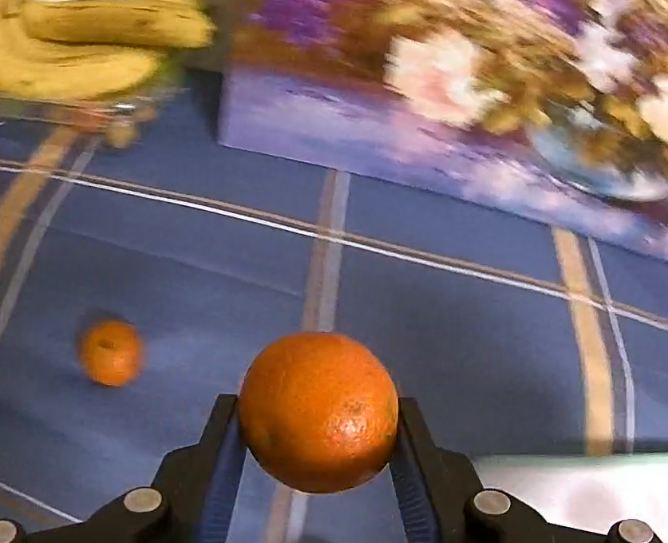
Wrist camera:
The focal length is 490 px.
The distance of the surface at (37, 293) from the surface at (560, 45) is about 388 mm.
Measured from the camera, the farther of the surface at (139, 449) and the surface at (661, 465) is the surface at (661, 465).
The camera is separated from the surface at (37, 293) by 267 mm.
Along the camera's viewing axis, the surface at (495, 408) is 292 mm out.
